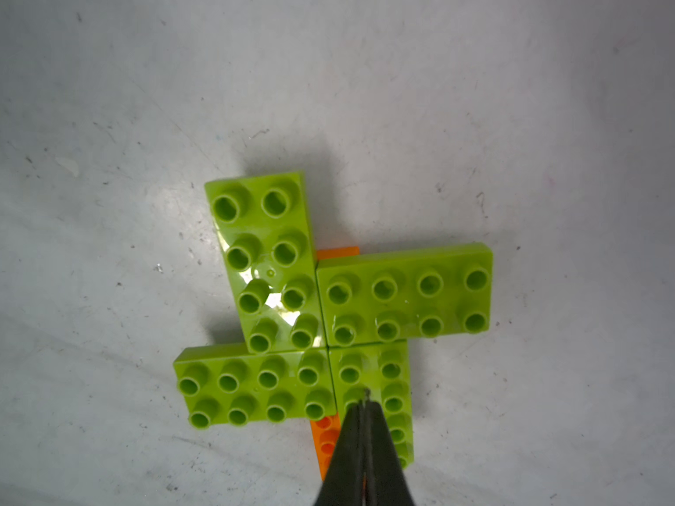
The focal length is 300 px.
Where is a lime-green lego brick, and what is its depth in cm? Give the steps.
Position in the image: (410, 293)
Opposite edges: (322, 304), (491, 286)
Apparent span = √((491 − 322)² + (304 − 286)²) = 170 px
Actual span ≈ 6.1 cm
Distance = focal length × actual span / apparent span = 300 × 6.1 / 170 = 10.8 cm
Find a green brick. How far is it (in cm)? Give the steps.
Position in the image: (258, 207)
Opposite edges: (253, 177), (281, 351)
Apparent span = √((281 − 253)² + (351 − 177)²) = 176 px
Actual span ≈ 6.1 cm
Distance = focal length × actual span / apparent span = 300 × 6.1 / 176 = 10.4 cm
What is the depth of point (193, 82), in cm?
10.5
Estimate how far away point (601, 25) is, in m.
0.10
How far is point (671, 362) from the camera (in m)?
0.15
